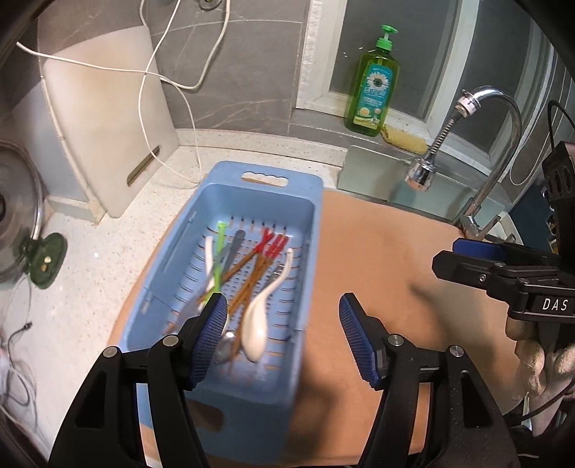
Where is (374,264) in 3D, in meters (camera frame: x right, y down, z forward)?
(0.136, 0.038, 0.312)

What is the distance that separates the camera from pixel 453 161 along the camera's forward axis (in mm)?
494

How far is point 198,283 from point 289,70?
43.0 cm

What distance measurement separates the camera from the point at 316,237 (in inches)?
10.45

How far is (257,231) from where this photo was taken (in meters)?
0.355

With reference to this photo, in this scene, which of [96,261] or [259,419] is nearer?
[259,419]

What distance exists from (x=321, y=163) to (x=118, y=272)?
48.6 centimetres

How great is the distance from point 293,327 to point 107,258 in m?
0.336

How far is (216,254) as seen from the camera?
0.313 m

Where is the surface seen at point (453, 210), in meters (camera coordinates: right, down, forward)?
(0.418, -0.073, 0.425)

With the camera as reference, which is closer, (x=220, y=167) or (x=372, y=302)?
(x=372, y=302)

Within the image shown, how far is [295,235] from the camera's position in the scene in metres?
0.349

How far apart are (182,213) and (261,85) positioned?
32.6cm

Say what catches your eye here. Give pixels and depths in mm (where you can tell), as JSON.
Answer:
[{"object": "blue slotted basket", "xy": [300, 230], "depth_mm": 344}, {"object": "green soap bottle", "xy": [373, 83], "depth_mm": 355}, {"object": "white cutting board", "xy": [107, 118]}, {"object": "tan mat", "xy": [377, 252], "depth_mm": 327}, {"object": "white ceramic spoon", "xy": [262, 317], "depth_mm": 241}, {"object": "grey-handled metal spoon", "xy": [233, 248], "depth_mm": 329}]

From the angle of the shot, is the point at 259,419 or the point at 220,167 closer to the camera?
the point at 259,419

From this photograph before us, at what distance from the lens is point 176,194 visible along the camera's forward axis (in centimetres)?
40.2

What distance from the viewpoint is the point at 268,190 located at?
31.1 centimetres

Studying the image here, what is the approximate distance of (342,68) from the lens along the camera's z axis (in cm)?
42.2
